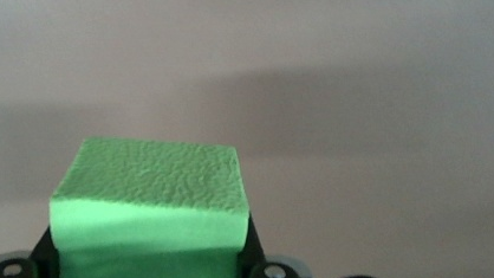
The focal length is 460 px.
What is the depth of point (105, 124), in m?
0.32
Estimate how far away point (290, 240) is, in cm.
34.5
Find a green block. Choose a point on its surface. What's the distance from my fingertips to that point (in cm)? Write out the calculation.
Where the fingertips would meet: pixel (154, 244), depth ≈ 16.4 cm
Green block: pixel (149, 214), depth ≈ 12.2 cm
Forward = object depth - fingertip depth = 12.2 - 16.4 = -4.2 cm
Right of the fingertips ≈ 0.1 cm
Down from the fingertips ≈ -2.4 cm
Distance = √(forward² + right² + down²) = √((-4.2)² + 0.1² + (-2.4)²) = 4.8 cm
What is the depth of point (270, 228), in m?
0.34
